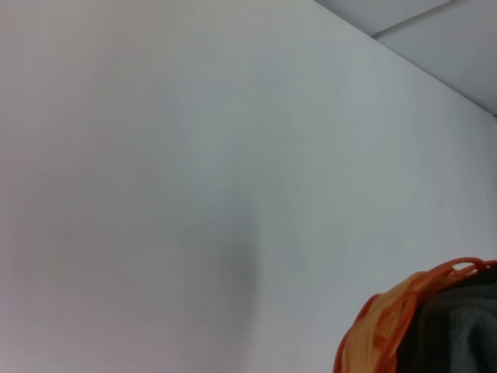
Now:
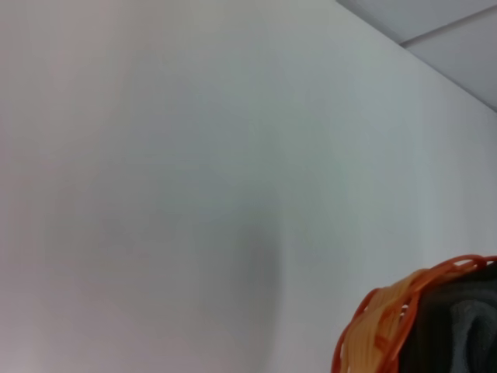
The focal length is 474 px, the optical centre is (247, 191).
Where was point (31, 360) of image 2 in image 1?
out of view
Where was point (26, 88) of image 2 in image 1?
out of view
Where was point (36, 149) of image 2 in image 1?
out of view
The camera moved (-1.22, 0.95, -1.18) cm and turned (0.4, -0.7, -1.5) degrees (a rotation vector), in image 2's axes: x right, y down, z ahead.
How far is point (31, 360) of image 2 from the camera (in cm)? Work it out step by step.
Same point in image 1: out of view, so can't triangulate
Depth by eye ≈ 23.0 cm
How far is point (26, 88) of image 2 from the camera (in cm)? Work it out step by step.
Same point in image 1: out of view, so can't triangulate
Depth by eye ≈ 23.6 cm
